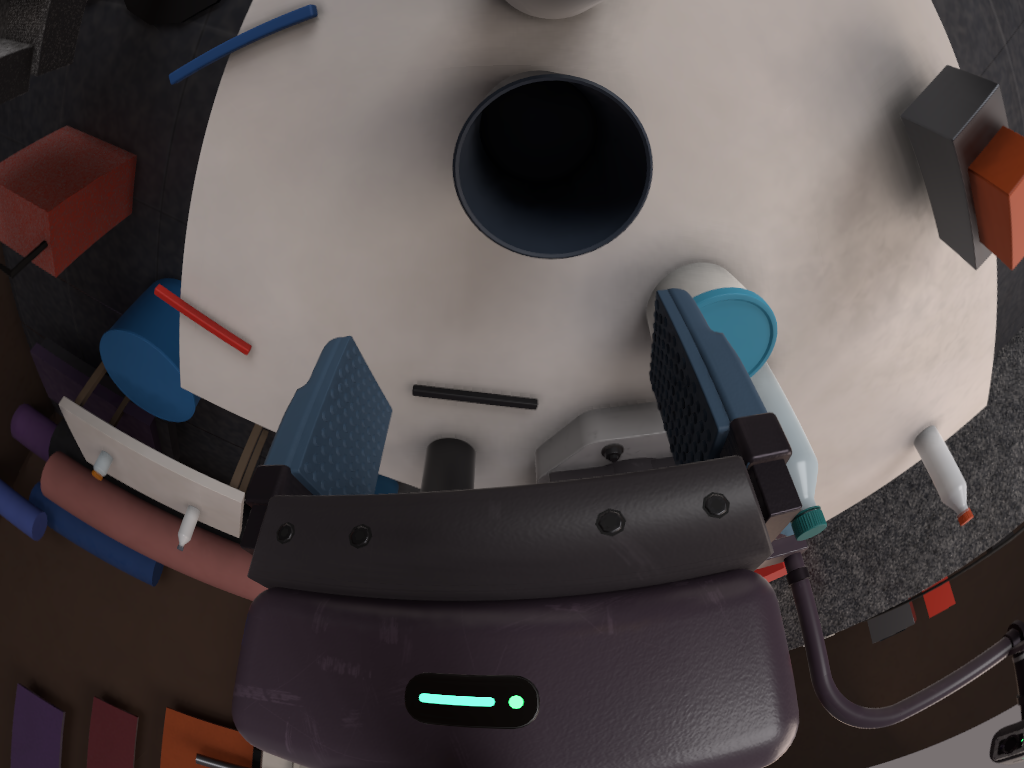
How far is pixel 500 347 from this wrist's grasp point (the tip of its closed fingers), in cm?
25.7

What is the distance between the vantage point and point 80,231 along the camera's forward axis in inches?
24.00

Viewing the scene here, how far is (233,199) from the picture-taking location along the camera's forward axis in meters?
0.261

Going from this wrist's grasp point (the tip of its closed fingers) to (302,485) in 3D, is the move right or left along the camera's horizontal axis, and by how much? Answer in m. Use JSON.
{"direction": "left", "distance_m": 0.052}

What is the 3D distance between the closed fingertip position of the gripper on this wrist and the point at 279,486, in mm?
79

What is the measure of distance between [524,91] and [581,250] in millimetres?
131

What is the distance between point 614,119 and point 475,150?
84 mm

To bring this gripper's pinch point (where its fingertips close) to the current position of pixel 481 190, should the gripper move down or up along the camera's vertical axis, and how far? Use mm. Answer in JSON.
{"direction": "up", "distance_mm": 96}

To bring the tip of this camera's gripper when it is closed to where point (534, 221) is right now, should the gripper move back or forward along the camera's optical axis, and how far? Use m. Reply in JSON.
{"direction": "forward", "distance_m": 0.087}

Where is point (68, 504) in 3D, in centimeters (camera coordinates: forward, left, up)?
(109.7, 225.8, -61.4)

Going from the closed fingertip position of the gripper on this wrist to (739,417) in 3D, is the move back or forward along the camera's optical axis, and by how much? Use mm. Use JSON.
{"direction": "back", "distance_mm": 56}

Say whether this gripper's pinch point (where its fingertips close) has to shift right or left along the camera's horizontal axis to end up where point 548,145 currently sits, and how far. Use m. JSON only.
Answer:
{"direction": "right", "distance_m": 0.027}

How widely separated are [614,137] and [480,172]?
0.081m

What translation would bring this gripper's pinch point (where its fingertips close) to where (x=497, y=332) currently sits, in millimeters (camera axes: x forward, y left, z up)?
(243, 12, 39)

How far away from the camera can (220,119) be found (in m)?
0.209

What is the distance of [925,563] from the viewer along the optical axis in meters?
1.350

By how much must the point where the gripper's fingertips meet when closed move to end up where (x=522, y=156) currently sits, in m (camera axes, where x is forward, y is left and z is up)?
(0.120, -0.009, 0.149)

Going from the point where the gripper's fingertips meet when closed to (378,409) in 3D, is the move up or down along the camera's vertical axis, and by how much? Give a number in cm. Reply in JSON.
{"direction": "down", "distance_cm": 1.8}

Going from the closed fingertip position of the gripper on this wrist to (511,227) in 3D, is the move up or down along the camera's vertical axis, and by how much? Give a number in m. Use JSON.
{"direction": "up", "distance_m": 0.073}

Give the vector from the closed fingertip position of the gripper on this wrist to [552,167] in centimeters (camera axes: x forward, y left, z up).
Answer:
(12.6, -3.0, 14.3)
